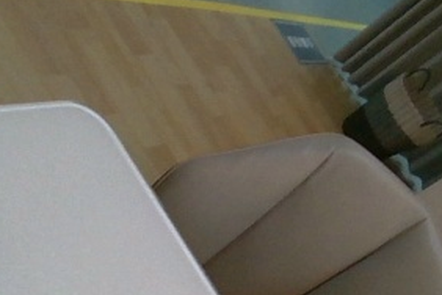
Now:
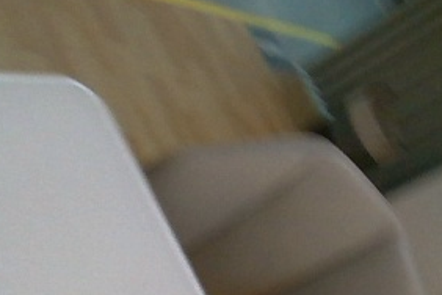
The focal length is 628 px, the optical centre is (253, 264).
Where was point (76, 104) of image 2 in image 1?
[78, 127]
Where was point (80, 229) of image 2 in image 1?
[88, 252]
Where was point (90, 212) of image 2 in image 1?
[97, 234]
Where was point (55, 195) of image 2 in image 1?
[60, 221]
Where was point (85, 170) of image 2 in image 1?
[90, 192]
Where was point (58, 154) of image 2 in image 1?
[62, 180]
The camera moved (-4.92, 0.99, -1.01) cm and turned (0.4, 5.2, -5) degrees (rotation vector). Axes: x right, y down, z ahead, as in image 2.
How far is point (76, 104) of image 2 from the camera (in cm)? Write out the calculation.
Same point in image 1: (78, 127)
Lens distortion: small
With the camera's turn undone = (78, 127) rotated by (-0.4, -5.2, 5) degrees = (28, 110)
Parallax in x = 28 - 76 = -48 px
Pixels from centre = 28 - 253 = -225 px
Depth = (focal length × move right - pixels from centre × move ahead) / parallax = (628 × (-4.92) - (-225) × (-1.01)) / (-48) = (-3089.76 - 227.25) / (-48) = -3317.01 / (-48) = 69.1 cm
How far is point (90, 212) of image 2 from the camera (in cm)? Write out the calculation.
Same point in image 1: (97, 234)
Lens distortion: small
With the camera's turn undone = (97, 234) rotated by (-0.4, -5.2, 5) degrees = (38, 221)
Parallax in x = 38 - 90 = -52 px
Pixels from centre = 38 - 253 = -215 px
Depth = (focal length × move right - pixels from centre × move ahead) / parallax = (628 × (-4.92) - (-215) × (-1.01)) / (-52) = (-3089.76 - 217.15) / (-52) = -3306.91 / (-52) = 63.6 cm
